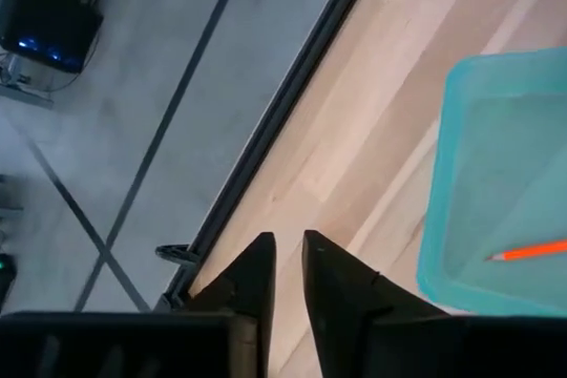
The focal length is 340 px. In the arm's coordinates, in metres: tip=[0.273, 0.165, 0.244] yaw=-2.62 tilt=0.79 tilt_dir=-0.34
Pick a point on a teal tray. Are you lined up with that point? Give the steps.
Teal tray: pixel (509, 182)
Spot straight below the gripper: (416, 260)
Error right in the image ≈ 0.081 m
Error up in the image ≈ 0.064 m
Image right, in the arm's axes = (cos(yaw), sin(yaw)) = (cos(-2.62), sin(-2.62)) = (-0.867, -0.498)
Image up, in the arm's axes = (-sin(yaw), cos(yaw)) = (0.498, -0.867)
Move = error right × image right + error up × image up = 0.081 × (-0.867, -0.498) + 0.064 × (0.498, -0.867) = (-0.038, -0.096) m
Goal = tip + move = (0.273, 0.165) + (-0.038, -0.096) = (0.235, 0.069) m
Distance to move = √((-0.038)² + (-0.096)²) = 0.103 m
Lined up (within 0.02 m)? 0.103 ≥ 0.02, so no
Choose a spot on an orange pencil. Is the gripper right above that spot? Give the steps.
Orange pencil: pixel (565, 246)
Spot straight below the gripper: (416, 260)
Error right in the image ≈ 0.108 m
Error up in the image ≈ 0.009 m
Image right, in the arm's axes = (cos(yaw), sin(yaw)) = (cos(-2.62), sin(-2.62)) = (-0.867, -0.498)
Image up, in the arm's axes = (-sin(yaw), cos(yaw)) = (0.498, -0.867)
Move = error right × image right + error up × image up = 0.108 × (-0.867, -0.498) + 0.009 × (0.498, -0.867) = (-0.089, -0.062) m
Goal = tip + move = (0.273, 0.165) + (-0.089, -0.062) = (0.184, 0.103) m
Distance to move = √((-0.089)² + (-0.062)²) = 0.108 m
Lined up (within 0.02 m)? 0.108 ≥ 0.02, so no
